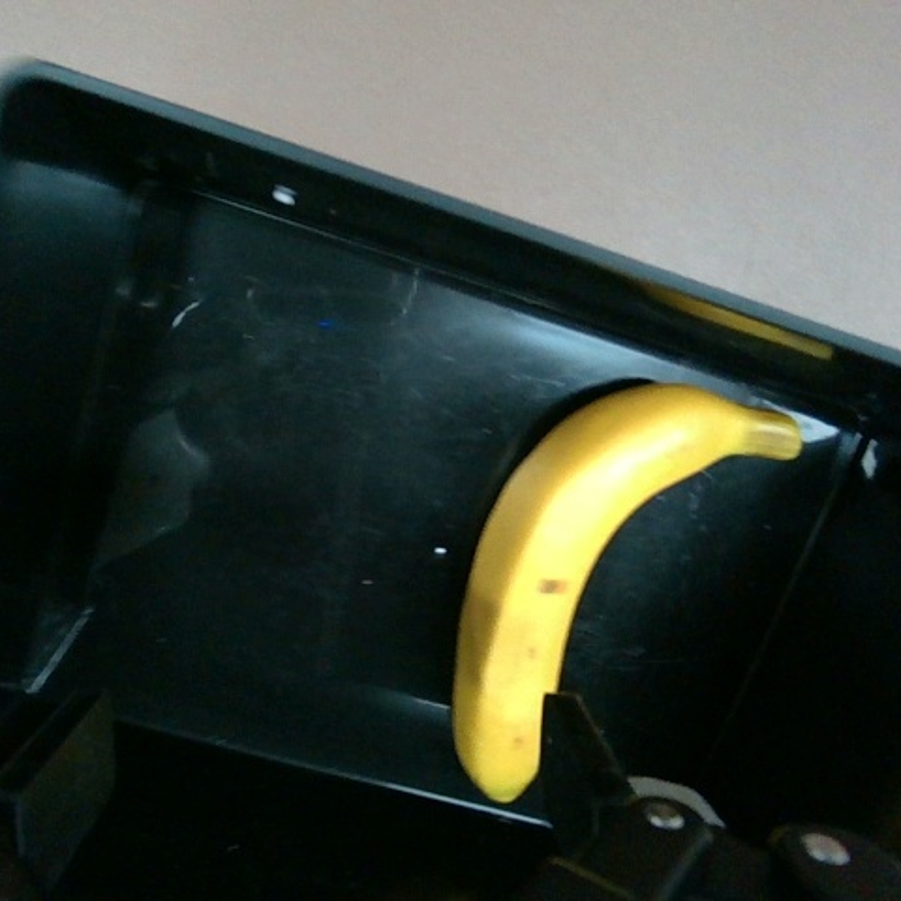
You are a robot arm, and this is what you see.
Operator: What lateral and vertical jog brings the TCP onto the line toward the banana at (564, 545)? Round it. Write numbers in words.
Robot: Right: eight centimetres; up: two centimetres
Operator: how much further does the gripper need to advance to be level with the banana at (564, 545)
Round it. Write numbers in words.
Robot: Ten centimetres
